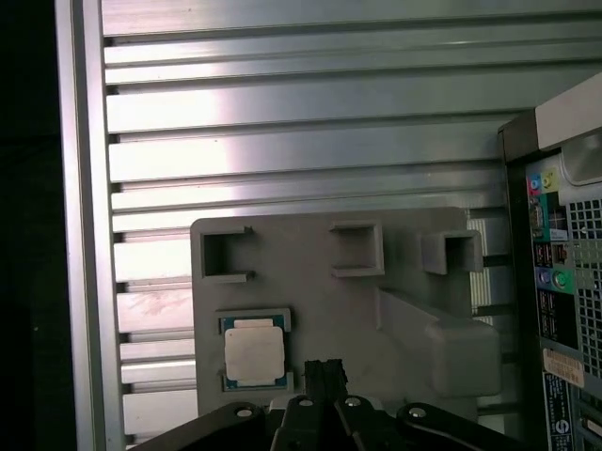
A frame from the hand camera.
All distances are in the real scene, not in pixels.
### The spot at pixel (390, 321) to the spot at pixel (535, 234), how far? Roughly is fine.
About 13 cm.

### how far away is the spot at pixel (390, 321) from the camera in this shot
Roughly is fine.
About 26 cm.

### What depth would a depth sensor at the camera report for the spot at pixel (214, 192)? Roughly is fine.
About 30 cm.

### The spot at pixel (269, 96) is how far from the camera? Roughly is fine.
About 30 cm.

